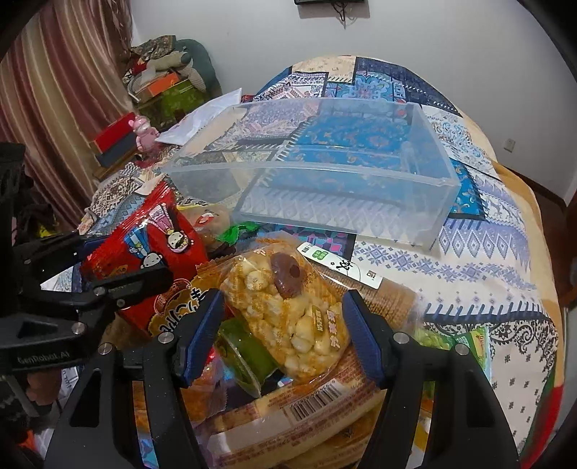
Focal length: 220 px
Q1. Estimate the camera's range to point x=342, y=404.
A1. 8 cm

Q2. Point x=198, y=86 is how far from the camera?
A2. 127 cm

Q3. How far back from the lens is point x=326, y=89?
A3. 43 cm

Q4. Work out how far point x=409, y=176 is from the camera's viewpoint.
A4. 12 cm

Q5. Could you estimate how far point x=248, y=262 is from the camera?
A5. 11 cm

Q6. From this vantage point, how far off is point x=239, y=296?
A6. 11 cm

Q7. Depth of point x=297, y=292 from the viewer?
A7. 11 cm

